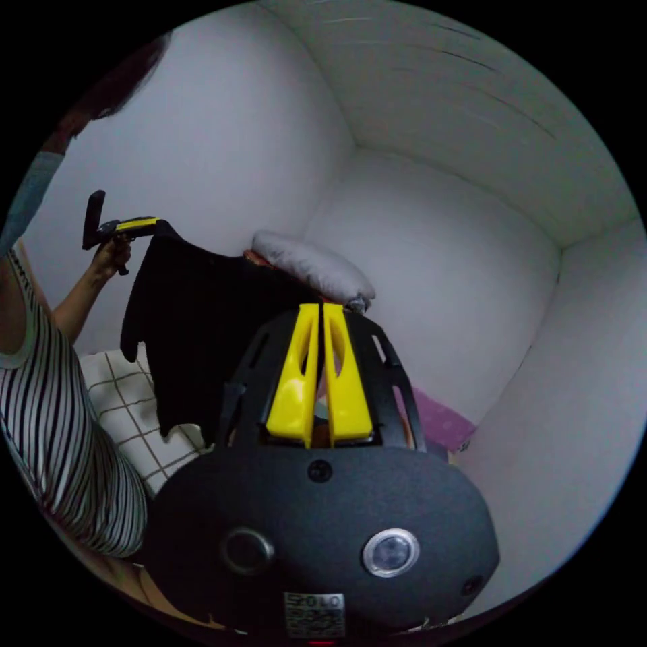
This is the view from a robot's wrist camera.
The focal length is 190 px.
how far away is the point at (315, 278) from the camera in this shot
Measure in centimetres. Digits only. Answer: 132
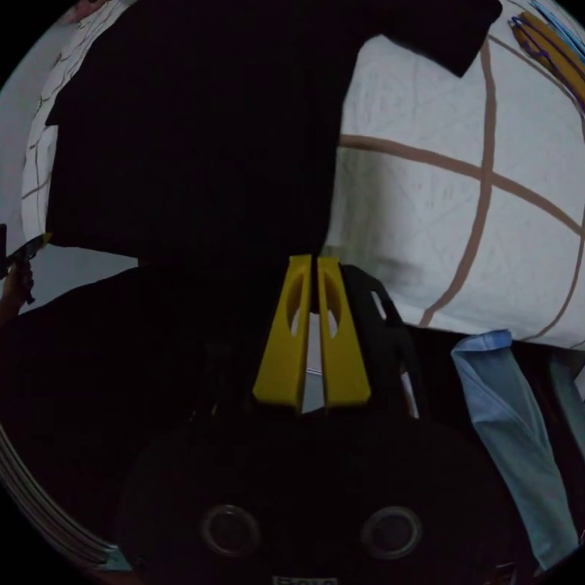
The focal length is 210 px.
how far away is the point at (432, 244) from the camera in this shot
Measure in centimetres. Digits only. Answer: 20
